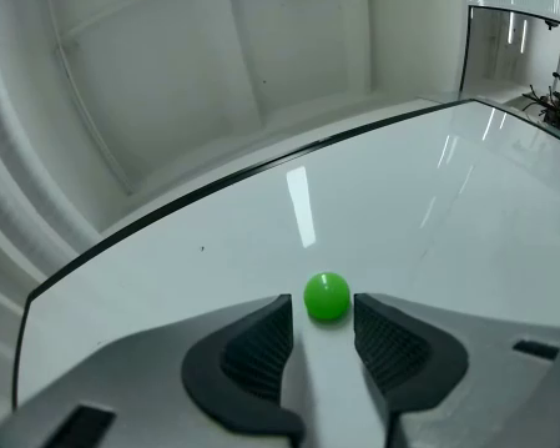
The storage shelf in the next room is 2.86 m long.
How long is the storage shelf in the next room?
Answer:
The storage shelf in the next room is 2.86 m long.
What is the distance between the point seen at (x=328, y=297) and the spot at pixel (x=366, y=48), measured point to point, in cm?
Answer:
291.3 cm
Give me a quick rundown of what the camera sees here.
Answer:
A small, shiny green ball sits on a glossy white surface with dark edges, between the black ribbed fingertips of a gripper. Bright light strips reflect off the surface, and the background is mostly white walls or panels. Some dark, tangled items are partly visible at the right edge.
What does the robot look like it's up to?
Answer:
Probably picking up or placing a green ball
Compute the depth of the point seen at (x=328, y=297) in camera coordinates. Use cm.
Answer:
11.3 cm
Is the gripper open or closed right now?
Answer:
At least partly open
